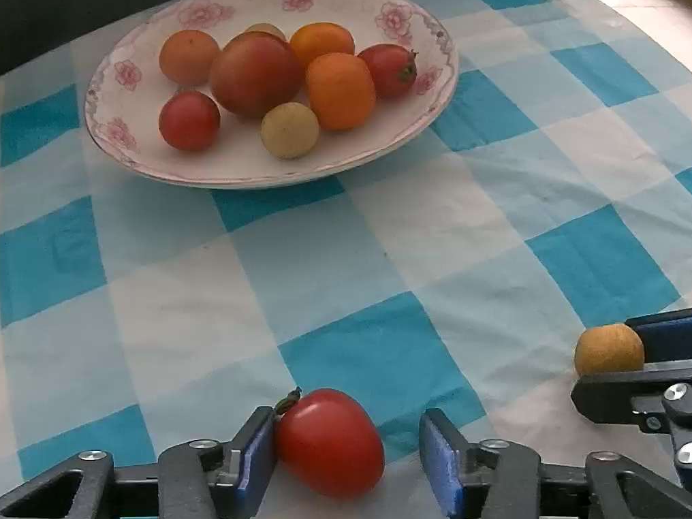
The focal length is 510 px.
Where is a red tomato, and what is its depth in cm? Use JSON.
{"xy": [330, 445], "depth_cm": 13.8}
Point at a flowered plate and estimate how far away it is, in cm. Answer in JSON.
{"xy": [122, 70], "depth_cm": 23.3}
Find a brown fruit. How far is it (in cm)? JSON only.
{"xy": [609, 349], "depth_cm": 16.1}
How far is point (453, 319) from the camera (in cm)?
19.2
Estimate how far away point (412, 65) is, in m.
0.222
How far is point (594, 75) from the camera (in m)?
0.272
